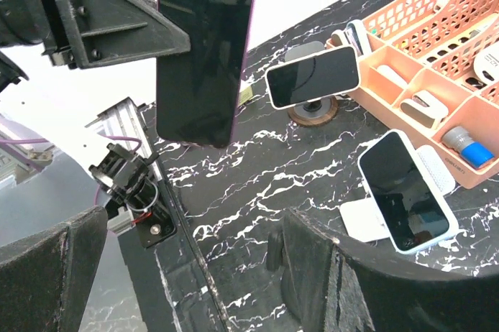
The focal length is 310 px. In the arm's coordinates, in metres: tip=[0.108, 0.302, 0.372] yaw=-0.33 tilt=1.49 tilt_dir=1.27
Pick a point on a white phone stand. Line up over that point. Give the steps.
White phone stand: pixel (364, 226)
Going straight down, the gripper lands at: (287, 328)
Gap right in the image ≈ 0.135 m
Gap up in the image ≈ 0.129 m
Image right, in the arm's axes = (cos(yaw), sin(yaw)) = (cos(-0.33), sin(-0.33)) = (0.946, -0.324)
Image up, in the arm's axes = (-sin(yaw), cos(yaw)) = (0.324, 0.946)
Move = gap right × image right + gap up × image up = 0.135 × (0.946, -0.324) + 0.129 × (0.324, 0.946) = (0.170, 0.078) m
Goal = tip + move = (0.108, 0.302) + (0.170, 0.078) = (0.278, 0.380) m
Length of the move = √(0.170² + 0.078²) = 0.187 m
Lined up before moving (within 0.02 m)? 0.187 ≥ 0.02, so no
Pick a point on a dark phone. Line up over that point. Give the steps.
Dark phone: pixel (199, 73)
Going straight down, the gripper lands at: (287, 328)
Gap right in the image ≈ -0.006 m
Gap up in the image ≈ 0.138 m
Image right, in the arm's axes = (cos(yaw), sin(yaw)) = (cos(-0.33), sin(-0.33)) = (0.946, -0.324)
Image up, in the arm's axes = (-sin(yaw), cos(yaw)) = (0.324, 0.946)
Move = gap right × image right + gap up × image up = -0.006 × (0.946, -0.324) + 0.138 × (0.324, 0.946) = (0.039, 0.132) m
Goal = tip + move = (0.108, 0.302) + (0.039, 0.132) = (0.147, 0.434) m
Length of the move = √(0.039² + 0.132²) = 0.138 m
Lined up before moving (within 0.02 m)? 0.138 ≥ 0.02, so no
